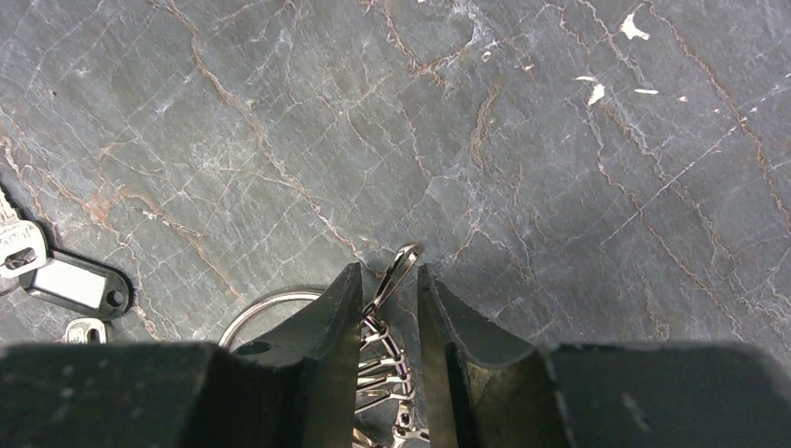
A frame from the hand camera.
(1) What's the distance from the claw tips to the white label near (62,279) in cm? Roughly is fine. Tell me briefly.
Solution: Roughly 14 cm.
